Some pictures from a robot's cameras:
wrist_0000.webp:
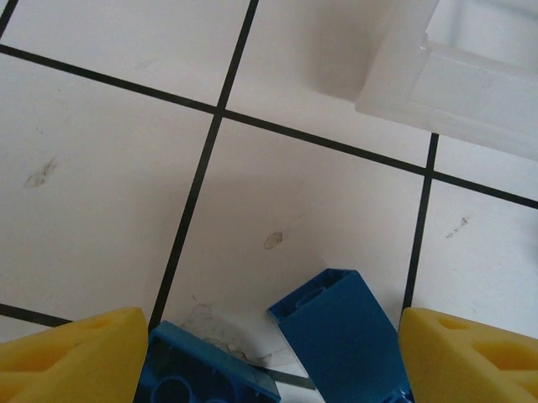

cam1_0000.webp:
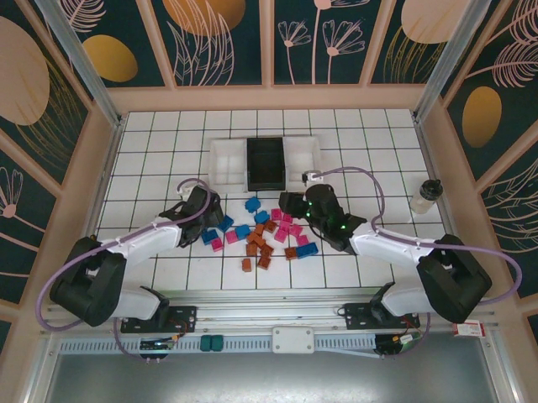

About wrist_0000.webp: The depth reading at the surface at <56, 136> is 137 millimetres.
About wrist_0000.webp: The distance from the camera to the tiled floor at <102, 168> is 137 millimetres.
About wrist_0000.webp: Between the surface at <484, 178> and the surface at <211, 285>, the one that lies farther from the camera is the surface at <484, 178>.
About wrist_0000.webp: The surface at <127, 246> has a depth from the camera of 133 millimetres.
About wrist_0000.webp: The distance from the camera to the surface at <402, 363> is 108 millimetres.
